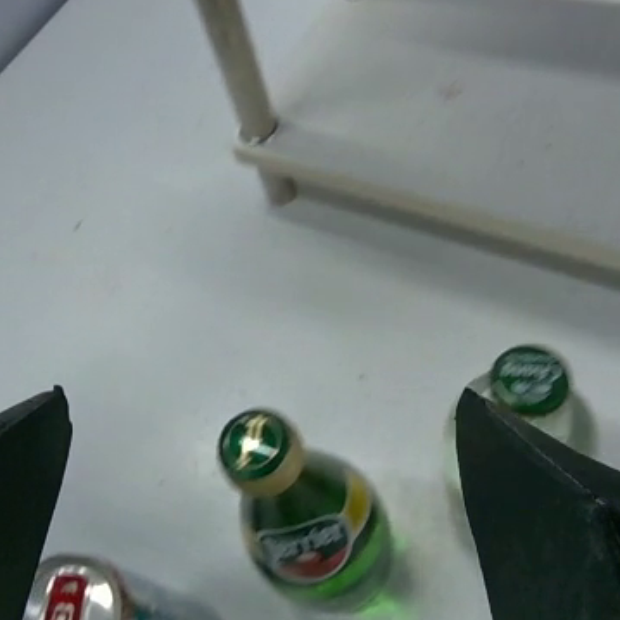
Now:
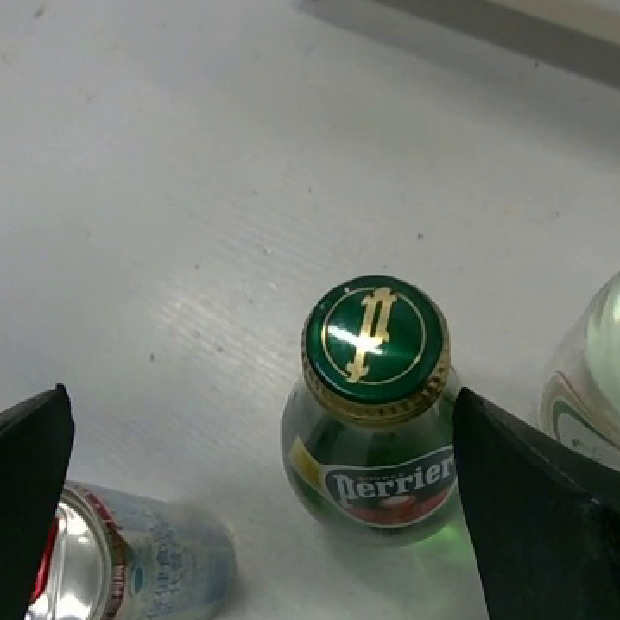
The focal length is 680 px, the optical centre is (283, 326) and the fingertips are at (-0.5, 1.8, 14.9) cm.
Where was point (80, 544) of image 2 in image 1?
[102, 608]
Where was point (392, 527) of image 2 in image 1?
[316, 582]
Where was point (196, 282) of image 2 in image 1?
[194, 423]
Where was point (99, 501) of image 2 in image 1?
[117, 573]
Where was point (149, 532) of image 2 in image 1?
[150, 595]
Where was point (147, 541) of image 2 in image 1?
[148, 600]
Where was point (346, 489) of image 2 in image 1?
[273, 549]
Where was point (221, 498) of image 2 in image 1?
[216, 590]
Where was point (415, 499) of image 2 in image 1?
[321, 556]
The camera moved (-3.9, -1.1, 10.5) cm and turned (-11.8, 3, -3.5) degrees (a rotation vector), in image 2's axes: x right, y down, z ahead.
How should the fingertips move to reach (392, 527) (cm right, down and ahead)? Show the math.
Same point in image 1: (316, 582)
Lens distortion: small
With the camera's turn undone = (316, 582) rotated by (11.8, -3, 3.5) degrees = (269, 432)
Shift in x = 269 - 392 = -123 px
Pixels from centre = 269 - 283 = -14 px
Depth = (focal length × move right - pixels from centre × move ahead) / shift = (680 × (-3.9) - (-14) × 10.5) / (-123) = (-2652 - (-147)) / (-123) = -2505 / (-123) = 20.4 cm
Right of the camera = (x - centre x) × depth / focal length = (392 - 283) × 20.4 / 680 = 3.3 cm
Down from the camera = (y - centre y) × depth / focal length = (527 - 326) × 20.4 / 680 = 6.0 cm
Offset = (right, down, depth) - fingertips = (3.3, 6.0, 20.4) - (-0.5, 1.8, 14.9) = (3.8, 4.2, 5.5) cm
Between the fingers? no
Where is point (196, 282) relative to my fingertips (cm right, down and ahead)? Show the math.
Same point in image 1: (194, 423)
Lens distortion: small
With the camera's turn undone = (194, 423) rotated by (11.8, -3, 3.5) degrees = (157, 276)
Shift in x = 157 - 196 = -39 px
Pixels from centre = 157 - 283 = -126 px
Depth = (focal length × move right - pixels from centre × move ahead) / shift = (680 × (-3.9) - (-126) × 10.5) / (-39) = (-2652 - (-1323)) / (-39) = -1329 / (-39) = 34.1 cm
Right of the camera = (x - centre x) × depth / focal length = (196 - 283) × 34.1 / 680 = -4.4 cm
Down from the camera = (y - centre y) × depth / focal length = (282 - 326) × 34.1 / 680 = -2.2 cm
Offset = (right, down, depth) - fingertips = (-4.4, -2.2, 34.1) - (-0.5, 1.8, 14.9) = (-3.9, -4.0, 19.2) cm
Between the fingers? no
